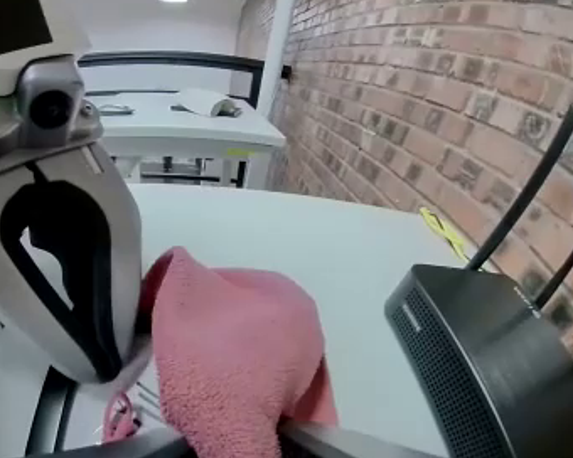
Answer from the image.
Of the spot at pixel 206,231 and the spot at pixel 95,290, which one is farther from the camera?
The spot at pixel 206,231
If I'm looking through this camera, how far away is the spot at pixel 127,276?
Around 10.5 centimeters
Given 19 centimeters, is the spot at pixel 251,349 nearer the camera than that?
Yep
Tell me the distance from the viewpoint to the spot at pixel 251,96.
Around 148.4 centimeters
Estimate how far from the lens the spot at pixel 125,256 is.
Around 10.8 centimeters
